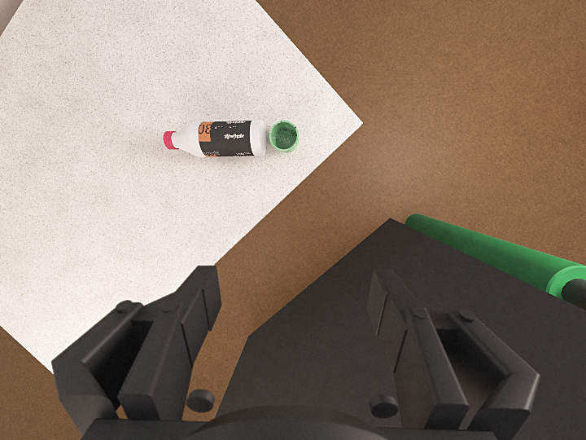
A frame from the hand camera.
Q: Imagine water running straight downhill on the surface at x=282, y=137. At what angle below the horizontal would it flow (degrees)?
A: 0
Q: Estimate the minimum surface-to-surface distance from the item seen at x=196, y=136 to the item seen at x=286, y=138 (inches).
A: 0.5
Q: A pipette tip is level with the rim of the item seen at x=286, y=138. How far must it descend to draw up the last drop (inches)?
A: 1.5
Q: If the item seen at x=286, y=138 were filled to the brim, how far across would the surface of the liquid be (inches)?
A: 1.6
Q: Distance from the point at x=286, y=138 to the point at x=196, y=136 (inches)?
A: 5.8
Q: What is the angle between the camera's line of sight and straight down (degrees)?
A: 11
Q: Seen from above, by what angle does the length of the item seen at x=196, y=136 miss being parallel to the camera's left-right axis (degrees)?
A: 0
